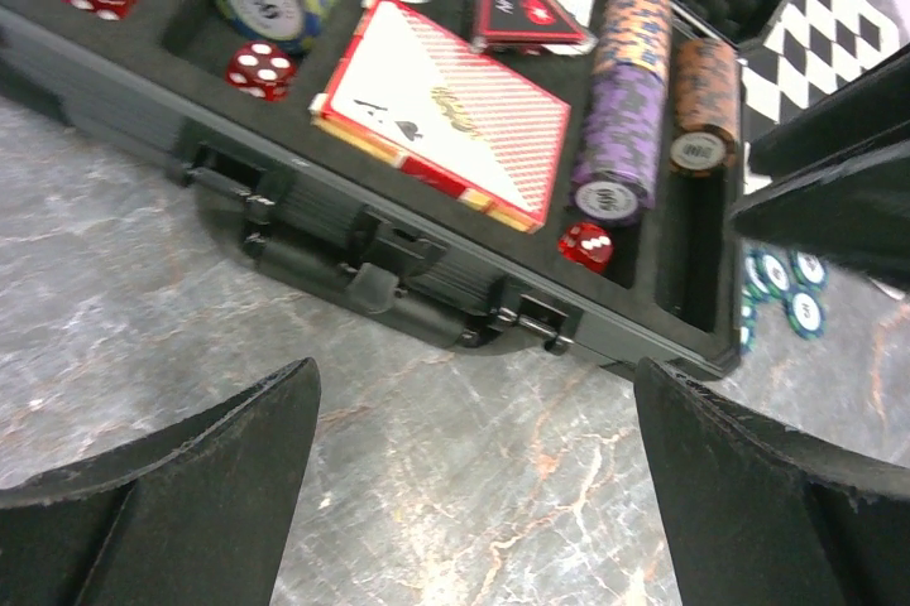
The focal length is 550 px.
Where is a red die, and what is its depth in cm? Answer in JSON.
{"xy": [260, 70], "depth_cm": 19.0}
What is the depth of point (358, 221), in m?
0.197
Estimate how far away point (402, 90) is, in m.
0.198
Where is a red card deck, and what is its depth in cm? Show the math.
Pixel: (425, 101)
Endpoints: (344, 57), (555, 169)
Size in the image = √((555 - 344)² + (169 - 57)²) = 239 px
Actual size ≈ 8.9 cm
Depth = focal length × actual size / size in the image = 550 × 8.9 / 239 = 20.5 cm
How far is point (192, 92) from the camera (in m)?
0.172
